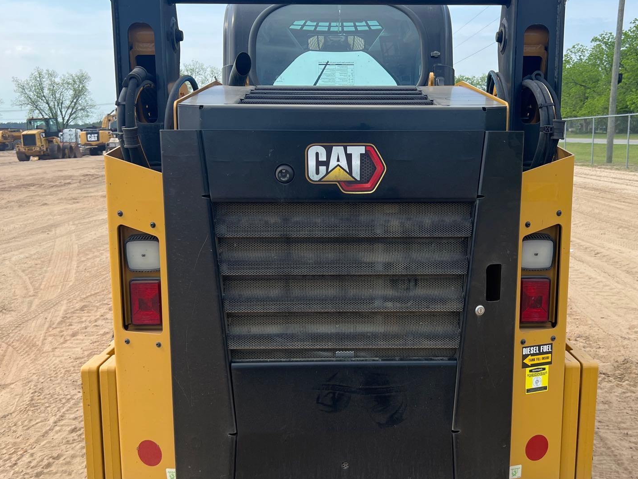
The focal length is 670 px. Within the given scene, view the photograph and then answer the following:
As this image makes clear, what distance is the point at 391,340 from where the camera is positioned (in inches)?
98.5

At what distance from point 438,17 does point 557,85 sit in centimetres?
210

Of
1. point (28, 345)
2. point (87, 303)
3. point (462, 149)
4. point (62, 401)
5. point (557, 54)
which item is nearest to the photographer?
point (462, 149)

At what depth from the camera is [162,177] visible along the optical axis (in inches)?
94.5

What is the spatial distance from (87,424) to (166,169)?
43.1 inches

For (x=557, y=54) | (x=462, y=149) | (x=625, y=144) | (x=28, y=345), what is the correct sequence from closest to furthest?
(x=462, y=149)
(x=557, y=54)
(x=28, y=345)
(x=625, y=144)

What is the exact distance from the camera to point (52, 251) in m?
10.9

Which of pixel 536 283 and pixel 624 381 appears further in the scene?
pixel 624 381

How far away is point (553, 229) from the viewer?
98.9 inches

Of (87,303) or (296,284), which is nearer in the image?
(296,284)

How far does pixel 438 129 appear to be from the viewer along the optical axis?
2.38 metres

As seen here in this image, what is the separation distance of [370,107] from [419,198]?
14.2 inches

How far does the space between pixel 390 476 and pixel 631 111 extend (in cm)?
6294

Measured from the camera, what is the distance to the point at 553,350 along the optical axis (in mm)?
2558

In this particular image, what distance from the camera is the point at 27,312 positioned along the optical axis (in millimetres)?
7440

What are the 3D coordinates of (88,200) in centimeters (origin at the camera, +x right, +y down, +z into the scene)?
(-611, -103, 1813)

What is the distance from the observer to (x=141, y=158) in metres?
2.83

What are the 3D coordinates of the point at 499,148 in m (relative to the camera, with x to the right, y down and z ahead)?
(0.64, -0.32, 2.37)

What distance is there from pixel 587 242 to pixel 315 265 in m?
9.09

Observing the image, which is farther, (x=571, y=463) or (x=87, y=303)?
(x=87, y=303)

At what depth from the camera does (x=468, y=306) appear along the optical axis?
2452 millimetres

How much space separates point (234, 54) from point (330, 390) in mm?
3292

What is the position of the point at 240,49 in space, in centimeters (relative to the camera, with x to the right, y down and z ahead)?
(-58, -142, 511)
